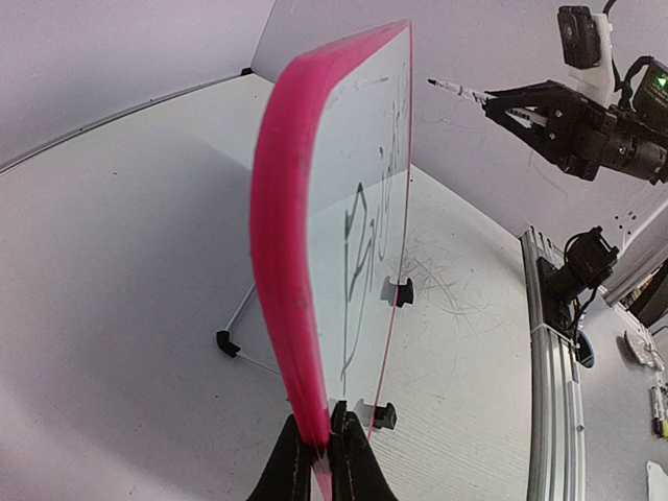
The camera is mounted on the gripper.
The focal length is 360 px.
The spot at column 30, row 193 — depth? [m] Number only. 0.298
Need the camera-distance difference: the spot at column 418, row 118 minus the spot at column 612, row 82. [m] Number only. 0.472
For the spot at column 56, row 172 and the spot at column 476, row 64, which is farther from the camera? spot at column 476, row 64
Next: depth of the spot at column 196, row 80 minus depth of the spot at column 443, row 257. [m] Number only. 0.096
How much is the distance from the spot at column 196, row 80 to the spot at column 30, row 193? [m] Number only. 0.420
